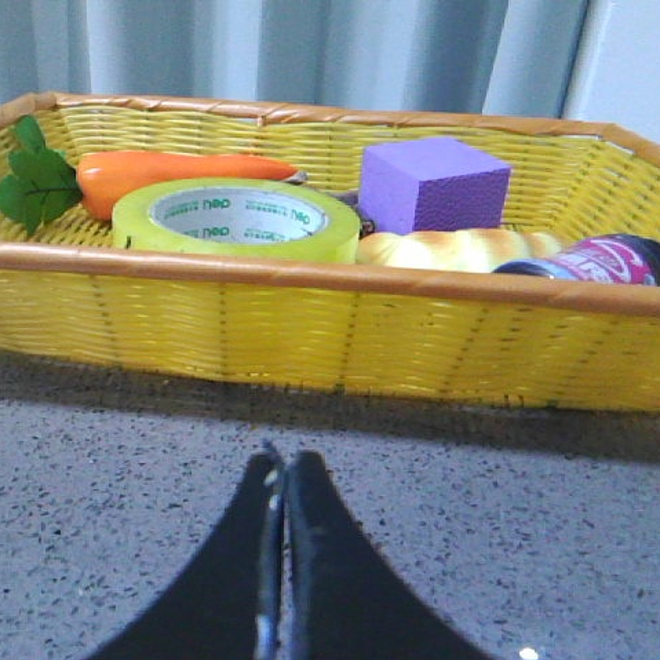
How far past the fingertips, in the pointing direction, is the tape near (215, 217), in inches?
The tape near (215, 217): 9.5 inches.
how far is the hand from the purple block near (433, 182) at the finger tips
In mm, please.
273 millimetres in a straight line.
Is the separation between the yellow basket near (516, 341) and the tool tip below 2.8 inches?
No.
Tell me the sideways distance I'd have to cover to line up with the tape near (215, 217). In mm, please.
33 millimetres to the left to line up with the tape near (215, 217).
